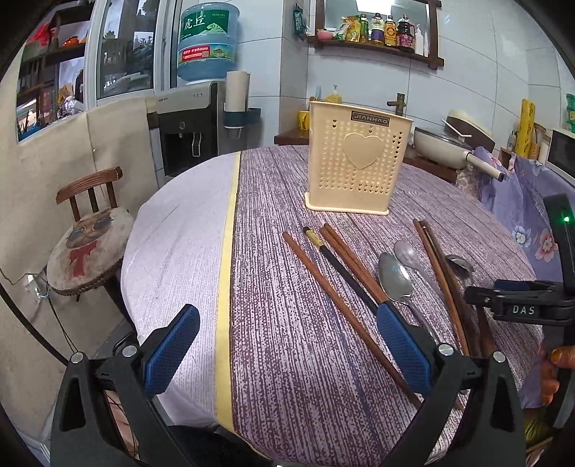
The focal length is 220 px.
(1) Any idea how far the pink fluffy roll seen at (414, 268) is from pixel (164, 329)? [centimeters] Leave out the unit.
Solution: Not visible.
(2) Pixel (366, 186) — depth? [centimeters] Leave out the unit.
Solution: 29.6
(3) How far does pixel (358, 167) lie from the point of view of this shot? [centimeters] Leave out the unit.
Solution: 27.7
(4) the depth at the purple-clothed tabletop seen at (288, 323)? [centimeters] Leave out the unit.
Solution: 16.6
